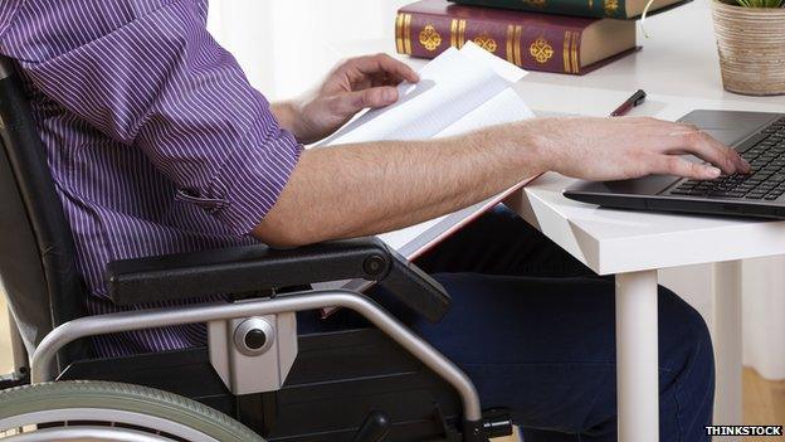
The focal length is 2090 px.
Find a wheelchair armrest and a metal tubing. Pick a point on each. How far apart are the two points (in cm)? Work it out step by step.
Wheelchair armrest: at (273, 273), depth ≈ 183.7 cm
Metal tubing: at (258, 309), depth ≈ 184.2 cm
Difference in the image plane ≈ 3.4 cm
Depth difference = 184.2 - 183.7 = 0.5 cm
Straight-line distance = √(difference in the image plane² + depth difference²) = √(3.4² + 0.5²) = 3.4 cm
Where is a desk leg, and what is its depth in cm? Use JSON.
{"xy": [727, 343], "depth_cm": 264.1}
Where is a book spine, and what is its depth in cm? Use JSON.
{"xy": [492, 39], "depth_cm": 242.2}
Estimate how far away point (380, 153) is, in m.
1.931
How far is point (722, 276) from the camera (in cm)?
260.9
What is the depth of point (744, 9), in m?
2.214
